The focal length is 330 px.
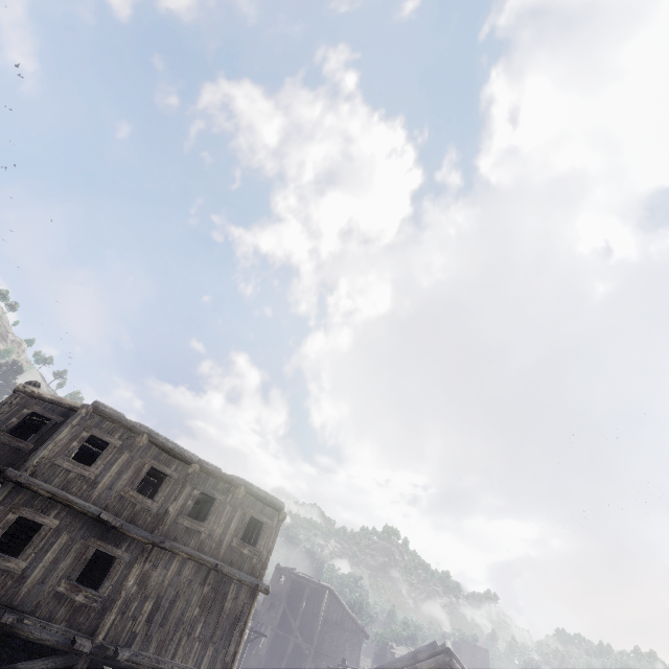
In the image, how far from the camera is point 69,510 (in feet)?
34.8

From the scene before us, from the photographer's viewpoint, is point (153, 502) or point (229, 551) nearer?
point (153, 502)

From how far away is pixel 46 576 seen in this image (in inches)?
383

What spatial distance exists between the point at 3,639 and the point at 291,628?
1517 inches

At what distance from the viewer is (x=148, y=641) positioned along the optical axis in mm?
10484

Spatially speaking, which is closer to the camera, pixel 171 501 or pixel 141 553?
pixel 141 553

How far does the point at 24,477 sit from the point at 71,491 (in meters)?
1.35

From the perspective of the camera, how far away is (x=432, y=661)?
1628 centimetres

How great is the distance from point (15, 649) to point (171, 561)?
465 cm

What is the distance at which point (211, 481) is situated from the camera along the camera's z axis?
1355cm

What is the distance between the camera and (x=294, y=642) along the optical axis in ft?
125

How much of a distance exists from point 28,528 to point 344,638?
126 ft

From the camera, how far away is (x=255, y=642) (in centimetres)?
4006

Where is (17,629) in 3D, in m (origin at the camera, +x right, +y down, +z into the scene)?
(-8.49, 7.90, 8.95)

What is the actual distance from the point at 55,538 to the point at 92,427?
133 inches

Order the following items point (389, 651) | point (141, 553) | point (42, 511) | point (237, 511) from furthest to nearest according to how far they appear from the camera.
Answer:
point (389, 651)
point (237, 511)
point (141, 553)
point (42, 511)

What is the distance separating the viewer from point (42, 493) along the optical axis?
10312mm

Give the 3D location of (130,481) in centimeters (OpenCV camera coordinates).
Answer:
(-728, 523, 1191)

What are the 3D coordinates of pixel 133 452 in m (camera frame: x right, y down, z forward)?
(-7.42, 4.34, 12.34)

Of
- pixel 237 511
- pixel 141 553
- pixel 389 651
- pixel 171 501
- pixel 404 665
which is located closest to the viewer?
pixel 141 553

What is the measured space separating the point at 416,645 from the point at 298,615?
19.6 m

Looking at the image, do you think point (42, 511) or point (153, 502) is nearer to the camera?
point (42, 511)

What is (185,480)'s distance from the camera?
13.0m
